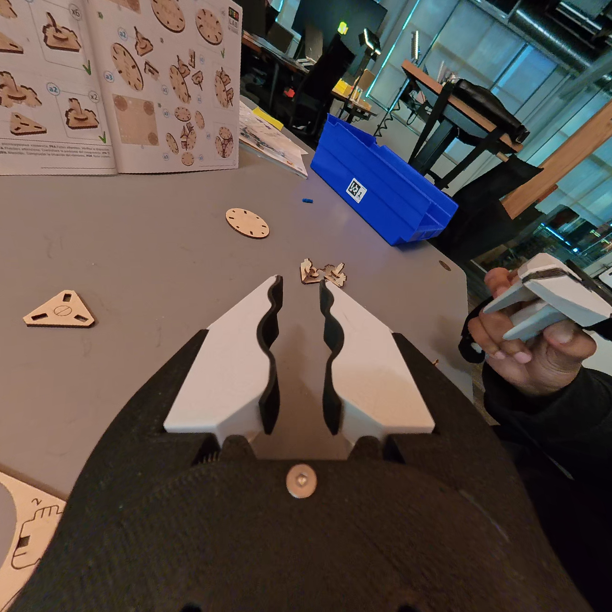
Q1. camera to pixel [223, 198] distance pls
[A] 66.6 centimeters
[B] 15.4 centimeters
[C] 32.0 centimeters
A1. C

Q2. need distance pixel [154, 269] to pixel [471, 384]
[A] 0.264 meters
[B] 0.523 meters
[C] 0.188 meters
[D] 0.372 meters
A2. D

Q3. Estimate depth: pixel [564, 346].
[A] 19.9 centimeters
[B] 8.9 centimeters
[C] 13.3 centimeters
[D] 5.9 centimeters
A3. A

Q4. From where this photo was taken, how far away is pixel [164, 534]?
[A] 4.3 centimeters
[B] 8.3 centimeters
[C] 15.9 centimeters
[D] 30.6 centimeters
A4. A

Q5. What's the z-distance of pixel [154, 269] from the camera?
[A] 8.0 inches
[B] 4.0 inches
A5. A

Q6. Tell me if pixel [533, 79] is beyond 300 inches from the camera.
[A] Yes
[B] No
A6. B

